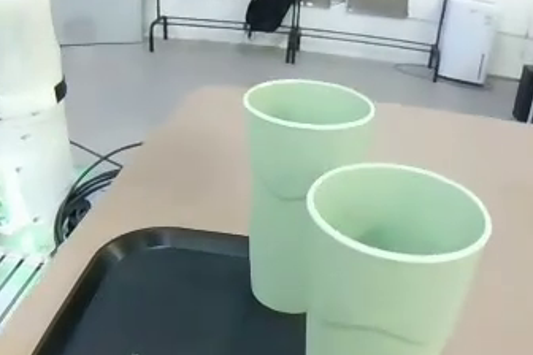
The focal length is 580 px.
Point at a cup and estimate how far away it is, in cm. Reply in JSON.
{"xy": [402, 233], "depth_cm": 31.2}
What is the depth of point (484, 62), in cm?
376.8
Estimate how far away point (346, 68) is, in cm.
378.6
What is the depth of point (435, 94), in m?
3.499
